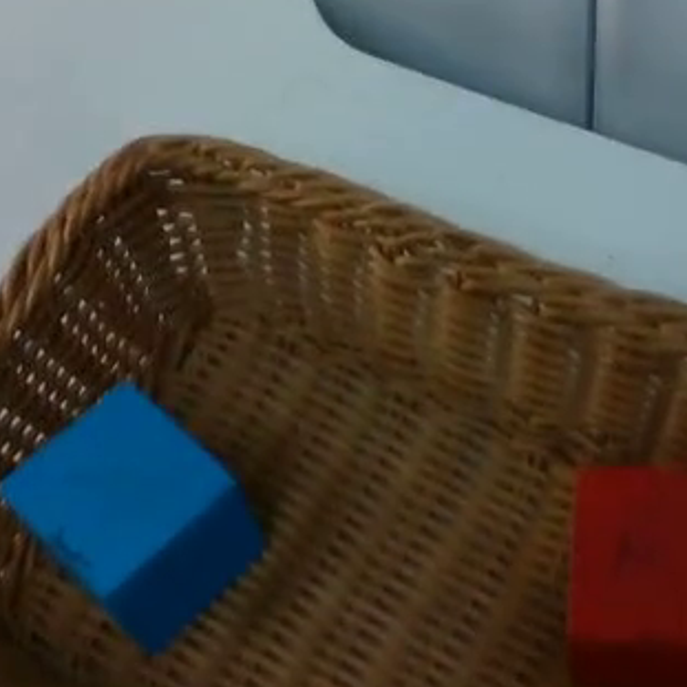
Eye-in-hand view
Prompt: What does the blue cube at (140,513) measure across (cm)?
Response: 6.7 cm

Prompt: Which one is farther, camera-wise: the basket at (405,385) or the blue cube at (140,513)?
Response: The basket

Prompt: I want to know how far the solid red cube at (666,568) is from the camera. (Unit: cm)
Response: 34.8 cm

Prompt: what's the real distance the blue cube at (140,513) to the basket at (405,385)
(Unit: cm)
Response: 10.6 cm

